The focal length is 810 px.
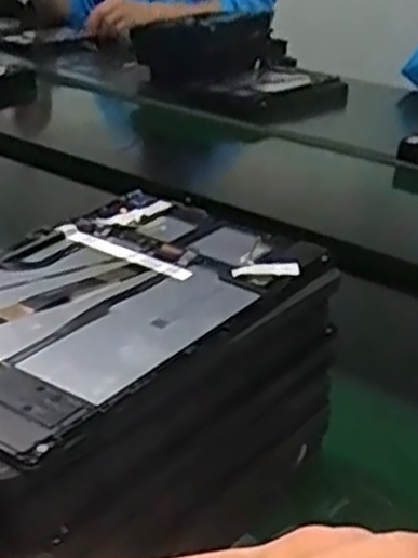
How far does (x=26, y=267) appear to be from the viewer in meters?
0.45

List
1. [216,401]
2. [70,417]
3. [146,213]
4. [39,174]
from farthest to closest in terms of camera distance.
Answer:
[39,174] → [146,213] → [216,401] → [70,417]

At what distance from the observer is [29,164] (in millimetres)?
1232

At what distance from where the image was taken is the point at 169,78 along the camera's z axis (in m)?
1.64

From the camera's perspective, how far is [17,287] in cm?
43.2

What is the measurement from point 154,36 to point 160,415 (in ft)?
4.42

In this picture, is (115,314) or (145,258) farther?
(145,258)

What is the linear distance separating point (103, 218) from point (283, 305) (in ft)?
0.45

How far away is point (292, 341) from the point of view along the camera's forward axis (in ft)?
1.45

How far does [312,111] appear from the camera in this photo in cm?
155.0

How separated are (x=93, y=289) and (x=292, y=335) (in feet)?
0.36

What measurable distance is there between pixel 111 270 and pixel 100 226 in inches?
2.08

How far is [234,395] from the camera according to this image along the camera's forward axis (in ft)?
1.35

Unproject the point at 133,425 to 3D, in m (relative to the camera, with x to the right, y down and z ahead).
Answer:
(-0.033, 0.063, 0.343)

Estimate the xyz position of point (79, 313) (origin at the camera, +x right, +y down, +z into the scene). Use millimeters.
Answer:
(-65, 18, 407)

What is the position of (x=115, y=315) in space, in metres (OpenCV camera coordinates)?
(-0.047, 0.019, 0.405)

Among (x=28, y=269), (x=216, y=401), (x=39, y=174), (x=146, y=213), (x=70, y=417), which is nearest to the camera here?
(x=70, y=417)

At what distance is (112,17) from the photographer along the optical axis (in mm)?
1924

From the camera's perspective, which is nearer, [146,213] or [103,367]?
[103,367]

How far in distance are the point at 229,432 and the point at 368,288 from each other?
15.80 inches

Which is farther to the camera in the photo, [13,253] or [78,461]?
[13,253]

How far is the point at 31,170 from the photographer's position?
4.028 feet

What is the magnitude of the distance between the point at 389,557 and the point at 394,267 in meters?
0.60
